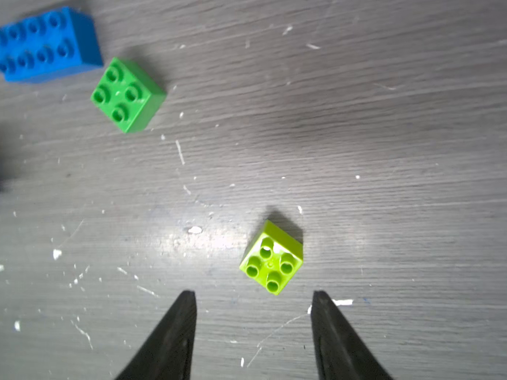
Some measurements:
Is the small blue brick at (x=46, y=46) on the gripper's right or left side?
left

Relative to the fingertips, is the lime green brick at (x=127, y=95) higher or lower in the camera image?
higher

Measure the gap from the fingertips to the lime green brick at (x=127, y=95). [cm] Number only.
13.5

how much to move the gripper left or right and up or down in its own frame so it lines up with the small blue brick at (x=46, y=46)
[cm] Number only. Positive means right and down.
(-14.1, -7.9)

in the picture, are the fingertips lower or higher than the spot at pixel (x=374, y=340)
higher

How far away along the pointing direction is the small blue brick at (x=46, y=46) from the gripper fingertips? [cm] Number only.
11.1

